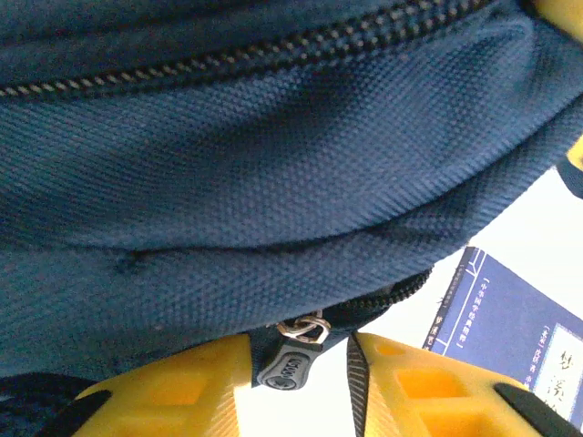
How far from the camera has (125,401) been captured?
60mm

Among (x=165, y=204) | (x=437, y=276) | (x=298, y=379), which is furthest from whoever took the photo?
(x=437, y=276)

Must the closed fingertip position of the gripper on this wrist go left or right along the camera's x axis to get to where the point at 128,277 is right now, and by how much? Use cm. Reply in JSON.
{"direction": "left", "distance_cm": 3.1}

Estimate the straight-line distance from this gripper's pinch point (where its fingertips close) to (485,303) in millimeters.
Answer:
189

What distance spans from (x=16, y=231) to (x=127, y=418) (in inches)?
1.50

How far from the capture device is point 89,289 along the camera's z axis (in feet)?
0.20

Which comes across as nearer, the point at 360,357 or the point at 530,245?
the point at 360,357

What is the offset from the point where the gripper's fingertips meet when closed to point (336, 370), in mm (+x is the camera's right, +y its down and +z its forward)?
(22, 53, 111)

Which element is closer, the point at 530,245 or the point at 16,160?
the point at 16,160

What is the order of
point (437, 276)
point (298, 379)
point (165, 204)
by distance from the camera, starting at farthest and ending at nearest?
point (437, 276) > point (298, 379) > point (165, 204)

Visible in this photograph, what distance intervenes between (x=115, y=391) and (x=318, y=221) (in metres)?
0.05

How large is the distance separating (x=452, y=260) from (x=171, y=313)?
0.713 feet

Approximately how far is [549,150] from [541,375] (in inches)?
10.20

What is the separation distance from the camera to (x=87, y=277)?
0.06 m

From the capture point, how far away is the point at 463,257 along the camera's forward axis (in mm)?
239

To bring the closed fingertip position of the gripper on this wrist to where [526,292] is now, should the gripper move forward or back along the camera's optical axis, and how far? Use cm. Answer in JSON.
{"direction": "forward", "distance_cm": 15.2}

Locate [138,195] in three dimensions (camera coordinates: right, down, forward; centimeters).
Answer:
(-2.8, -0.4, 6.2)

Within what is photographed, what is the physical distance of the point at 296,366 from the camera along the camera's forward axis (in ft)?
0.32

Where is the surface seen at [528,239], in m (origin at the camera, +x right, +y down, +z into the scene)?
(0.173, 0.015, 0.259)

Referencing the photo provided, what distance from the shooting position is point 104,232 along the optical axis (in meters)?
0.06

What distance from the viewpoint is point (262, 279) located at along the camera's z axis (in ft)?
0.20

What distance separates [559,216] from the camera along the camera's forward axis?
10.67 inches

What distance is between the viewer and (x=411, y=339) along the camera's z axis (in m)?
0.22

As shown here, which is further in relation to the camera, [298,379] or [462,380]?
[298,379]

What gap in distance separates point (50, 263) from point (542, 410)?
8.6 centimetres

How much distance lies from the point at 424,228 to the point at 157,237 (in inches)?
1.86

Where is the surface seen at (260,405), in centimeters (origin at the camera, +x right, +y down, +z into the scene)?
(-1.8, 10.1, 19.0)
